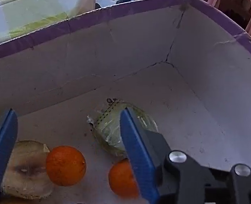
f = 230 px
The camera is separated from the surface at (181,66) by 12.1 inches.
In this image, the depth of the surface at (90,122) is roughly 8.8 inches.
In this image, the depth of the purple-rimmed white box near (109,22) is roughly 8.4 inches.
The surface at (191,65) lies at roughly 11.4 inches from the camera.
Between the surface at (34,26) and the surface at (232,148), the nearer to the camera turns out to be the surface at (34,26).
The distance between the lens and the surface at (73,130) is 10.2 inches.
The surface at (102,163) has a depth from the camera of 9.6 inches.
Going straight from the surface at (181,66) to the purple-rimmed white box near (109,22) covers 5.3 inches.
